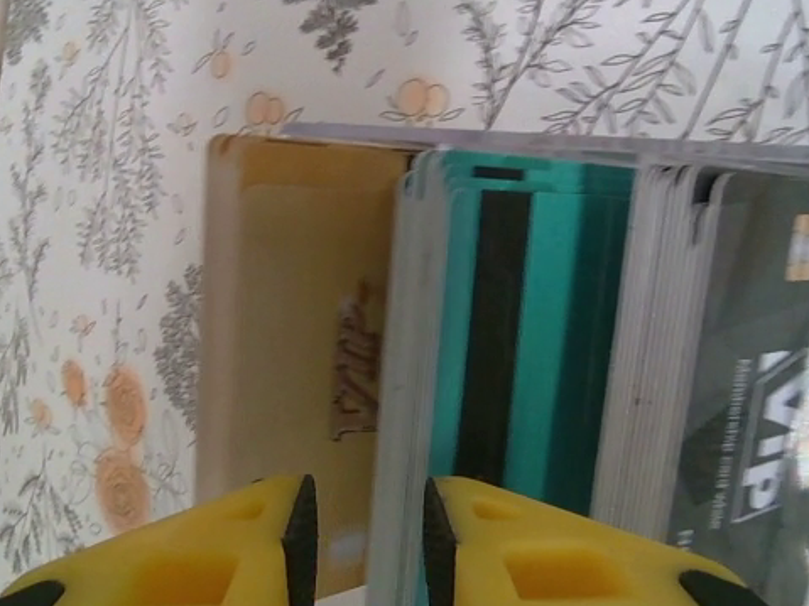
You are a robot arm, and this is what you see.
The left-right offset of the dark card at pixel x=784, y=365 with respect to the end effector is 7 centimetres to the right.
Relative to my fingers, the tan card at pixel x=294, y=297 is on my left.
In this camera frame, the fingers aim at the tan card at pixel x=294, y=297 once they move up.
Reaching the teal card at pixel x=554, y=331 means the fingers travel 3 centimetres to the right, 1 centimetre up and 3 centimetres forward.
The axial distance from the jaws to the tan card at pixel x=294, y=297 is 3 centimetres.
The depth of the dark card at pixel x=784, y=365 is 10 centimetres.
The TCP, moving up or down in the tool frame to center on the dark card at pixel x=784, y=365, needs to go 1 centimetre up.
